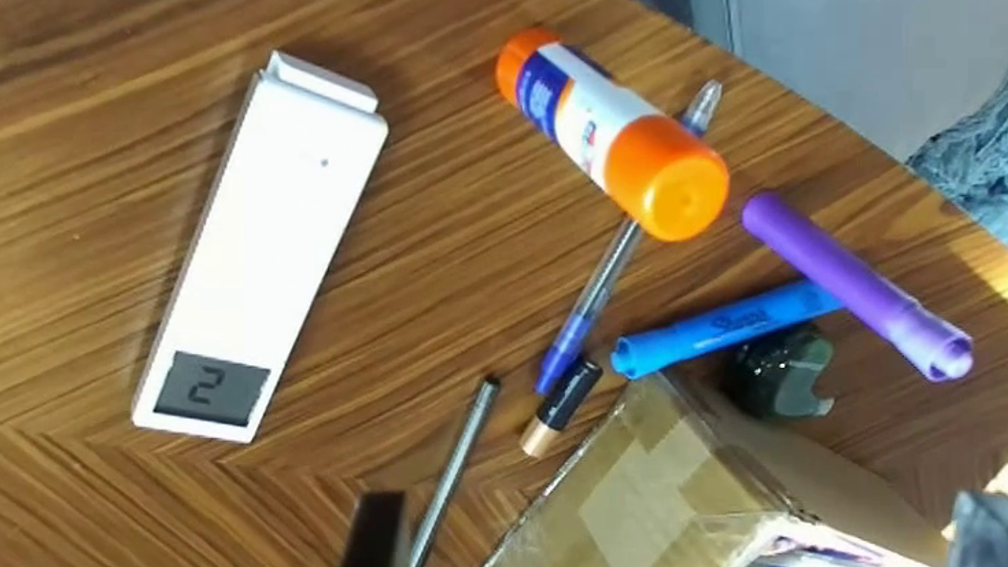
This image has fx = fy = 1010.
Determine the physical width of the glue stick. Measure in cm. 2.6 centimeters
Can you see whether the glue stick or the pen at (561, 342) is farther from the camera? the pen
